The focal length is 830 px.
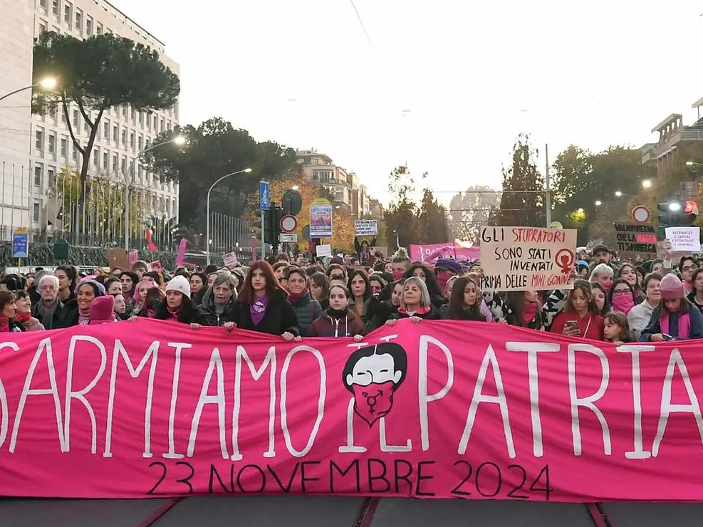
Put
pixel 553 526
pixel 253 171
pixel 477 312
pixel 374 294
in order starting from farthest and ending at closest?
1. pixel 253 171
2. pixel 374 294
3. pixel 477 312
4. pixel 553 526

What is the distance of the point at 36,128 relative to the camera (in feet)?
222

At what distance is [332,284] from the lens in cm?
828

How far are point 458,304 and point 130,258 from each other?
57.8 feet

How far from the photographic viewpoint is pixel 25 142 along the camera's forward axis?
5016cm

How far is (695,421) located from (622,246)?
12627mm

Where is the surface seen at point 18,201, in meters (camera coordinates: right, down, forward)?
(-18.23, -3.39, 48.56)

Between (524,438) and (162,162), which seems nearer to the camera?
(524,438)

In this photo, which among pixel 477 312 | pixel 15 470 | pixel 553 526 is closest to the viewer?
pixel 553 526

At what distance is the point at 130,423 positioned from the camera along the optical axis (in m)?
6.64

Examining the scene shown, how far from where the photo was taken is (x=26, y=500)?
656 centimetres

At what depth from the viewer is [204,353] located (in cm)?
682

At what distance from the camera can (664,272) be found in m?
9.65

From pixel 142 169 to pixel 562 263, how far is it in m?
73.7

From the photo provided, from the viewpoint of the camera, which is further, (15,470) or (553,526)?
(15,470)

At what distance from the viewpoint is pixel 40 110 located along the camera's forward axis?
59984mm

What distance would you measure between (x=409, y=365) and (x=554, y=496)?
146 cm

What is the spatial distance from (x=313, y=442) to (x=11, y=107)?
4880 centimetres

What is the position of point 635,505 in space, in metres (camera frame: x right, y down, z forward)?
(2.06, 1.76, 5.79)

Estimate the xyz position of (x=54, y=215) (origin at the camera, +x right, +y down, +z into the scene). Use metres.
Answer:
(-11.27, -1.81, 33.45)

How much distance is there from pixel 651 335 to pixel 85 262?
35095 millimetres

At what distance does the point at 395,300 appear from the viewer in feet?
26.8

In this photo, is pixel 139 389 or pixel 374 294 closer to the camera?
pixel 139 389
